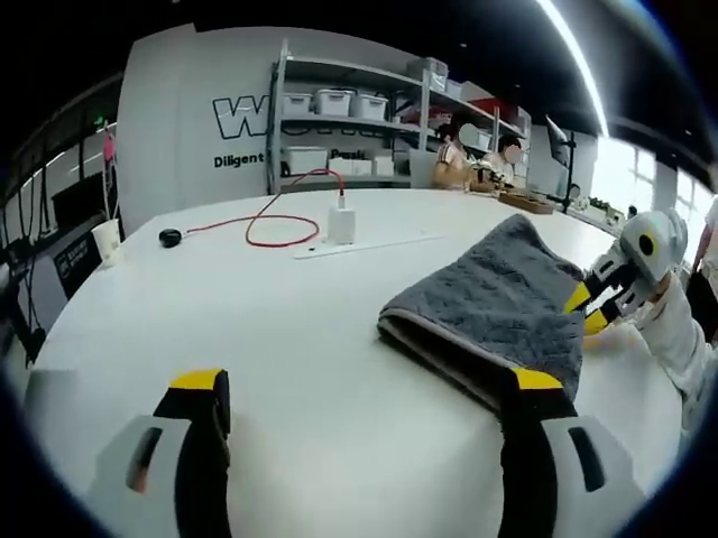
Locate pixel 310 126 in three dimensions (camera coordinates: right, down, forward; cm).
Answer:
(-57.2, -151.0, 213.5)

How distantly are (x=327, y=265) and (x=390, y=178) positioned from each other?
7.347ft

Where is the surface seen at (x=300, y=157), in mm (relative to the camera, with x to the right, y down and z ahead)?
(-591, -1028, 1959)

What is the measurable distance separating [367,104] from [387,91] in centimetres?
89.1

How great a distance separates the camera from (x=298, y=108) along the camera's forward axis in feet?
5.541

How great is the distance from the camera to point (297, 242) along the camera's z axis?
1.253ft

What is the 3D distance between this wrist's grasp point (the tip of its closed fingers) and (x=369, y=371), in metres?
0.045

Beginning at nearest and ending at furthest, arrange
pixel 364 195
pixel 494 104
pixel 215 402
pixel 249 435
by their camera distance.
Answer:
pixel 215 402, pixel 249 435, pixel 364 195, pixel 494 104

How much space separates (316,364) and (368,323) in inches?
2.57

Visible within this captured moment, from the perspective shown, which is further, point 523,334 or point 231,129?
point 231,129

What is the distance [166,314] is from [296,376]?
174 mm

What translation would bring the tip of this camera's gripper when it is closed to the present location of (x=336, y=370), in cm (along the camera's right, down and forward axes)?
(-1.8, 2.3, 3.7)

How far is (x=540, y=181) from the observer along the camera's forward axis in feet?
12.399

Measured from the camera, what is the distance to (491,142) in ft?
9.243

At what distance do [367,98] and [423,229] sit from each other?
1983mm

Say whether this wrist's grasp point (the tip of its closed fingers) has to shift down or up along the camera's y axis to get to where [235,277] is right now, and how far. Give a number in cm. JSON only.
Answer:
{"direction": "up", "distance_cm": 4.0}

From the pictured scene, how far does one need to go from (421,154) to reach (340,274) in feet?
5.191

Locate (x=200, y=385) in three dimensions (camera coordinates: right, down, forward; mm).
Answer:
(-72, 50, 76)

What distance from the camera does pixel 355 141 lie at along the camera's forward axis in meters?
2.536

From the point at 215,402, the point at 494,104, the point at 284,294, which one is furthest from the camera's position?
the point at 494,104

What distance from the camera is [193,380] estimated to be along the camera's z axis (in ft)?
0.256

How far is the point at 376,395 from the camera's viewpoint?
0.470 feet

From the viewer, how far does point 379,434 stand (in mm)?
116

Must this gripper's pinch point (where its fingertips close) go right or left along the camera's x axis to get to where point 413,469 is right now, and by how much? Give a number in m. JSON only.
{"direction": "right", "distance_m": 0.029}

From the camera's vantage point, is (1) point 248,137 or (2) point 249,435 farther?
(1) point 248,137

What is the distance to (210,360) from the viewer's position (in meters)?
0.151
